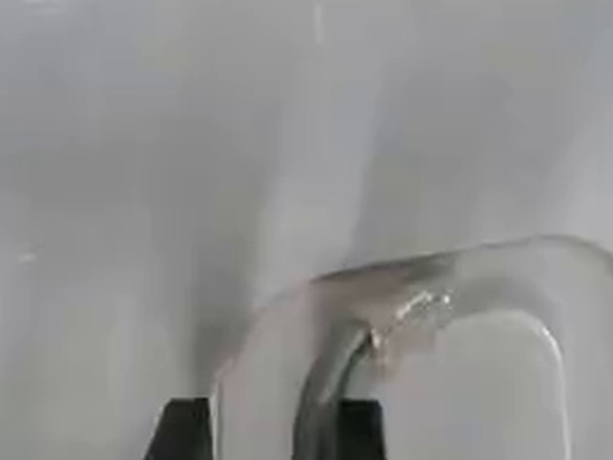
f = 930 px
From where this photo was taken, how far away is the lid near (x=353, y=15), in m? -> 0.159 m.
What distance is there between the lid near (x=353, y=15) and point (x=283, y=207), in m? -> 0.036 m.
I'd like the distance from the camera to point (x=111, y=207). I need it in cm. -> 16.3 cm.
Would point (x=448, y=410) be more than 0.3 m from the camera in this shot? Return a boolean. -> False
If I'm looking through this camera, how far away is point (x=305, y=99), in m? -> 0.162 m.
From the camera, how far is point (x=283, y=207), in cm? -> 16.8 cm.
